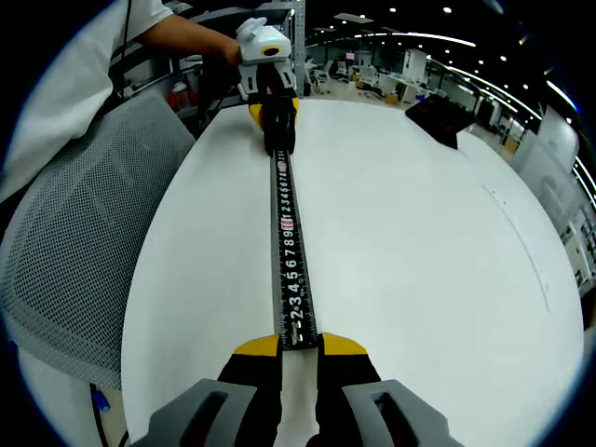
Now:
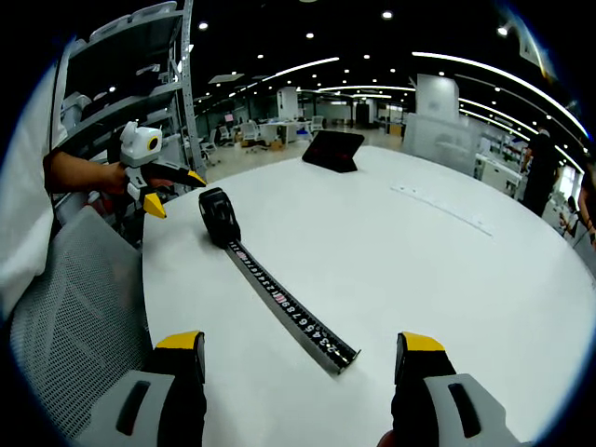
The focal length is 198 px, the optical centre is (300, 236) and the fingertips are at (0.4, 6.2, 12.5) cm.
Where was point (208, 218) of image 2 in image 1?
[266, 120]
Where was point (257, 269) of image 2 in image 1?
[287, 185]
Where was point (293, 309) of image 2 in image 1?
[292, 244]
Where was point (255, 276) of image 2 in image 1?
[279, 190]
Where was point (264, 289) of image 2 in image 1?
[277, 206]
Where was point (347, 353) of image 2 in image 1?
[308, 333]
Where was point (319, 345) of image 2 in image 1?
[286, 303]
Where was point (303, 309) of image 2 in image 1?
[301, 249]
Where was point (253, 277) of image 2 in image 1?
[276, 190]
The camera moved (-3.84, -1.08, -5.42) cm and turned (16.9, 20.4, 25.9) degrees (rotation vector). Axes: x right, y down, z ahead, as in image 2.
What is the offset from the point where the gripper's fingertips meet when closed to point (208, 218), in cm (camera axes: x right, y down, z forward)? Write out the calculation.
In image 1: (266, 120)
Lens distortion: large, but it mostly cancels out here
Corrected for the turn = (266, 120) rotated by (-16.9, -20.4, -25.9) degrees = (156, 218)
Parallax in x = 156 - 208 = -52 px
Pixels from centre = 156 - 300 = -144 px
Depth = (focal length × move right - pixels from centre × move ahead) / parallax = (198 × (-3.84) - (-144) × (-5.42)) / (-52) = (-760.32 - 780.48) / (-52) = -1540.8 / (-52) = 29.6 cm
Right of the camera ≈ -15.1 cm
Down from the camera ≈ -2.9 cm
From the fingertips = (right, down, depth) - fingertips = (-15.1, -2.9, 29.6) - (0.4, 6.2, 12.5) = (-15.5, -9.1, 17.1) cm
Between the fingers? no
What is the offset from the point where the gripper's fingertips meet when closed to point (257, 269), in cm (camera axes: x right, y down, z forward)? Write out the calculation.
In image 1: (287, 185)
Lens distortion: small
Corrected for the turn = (287, 185) rotated by (-16.9, -20.4, -25.9) degrees = (205, 269)
Parallax in x = 205 - 257 = -52 px
Pixels from centre = 205 - 300 = -95 px
Depth = (focal length × move right - pixels from centre × move ahead) / parallax = (198 × (-3.84) - (-95) × (-5.42)) / (-52) = (-760.32 - 514.9) / (-52) = -1275.22 / (-52) = 24.5 cm
Right of the camera ≈ -5.5 cm
Down from the camera ≈ 4.3 cm
From the fingertips = (right, down, depth) - fingertips = (-5.5, 4.3, 24.5) - (0.4, 6.2, 12.5) = (-5.9, -1.9, 12.0) cm
Between the fingers? no
